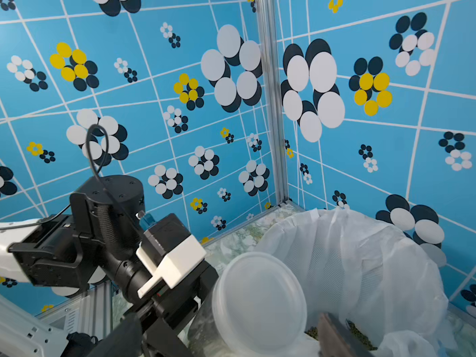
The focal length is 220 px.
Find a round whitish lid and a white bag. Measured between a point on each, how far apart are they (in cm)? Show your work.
Round whitish lid: pixel (259, 297), depth ≈ 13.3 cm
White bag: pixel (369, 276), depth ≈ 39.7 cm
Difference across the image ≈ 24.6 cm
Depth difference = 39.7 − 13.3 = 26.4 cm
Total distance = √(difference across the image² + depth difference²) = √(24.6² + 26.4²) = 36.1 cm
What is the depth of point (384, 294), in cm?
37.2
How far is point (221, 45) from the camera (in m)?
0.653
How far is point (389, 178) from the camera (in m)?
0.548
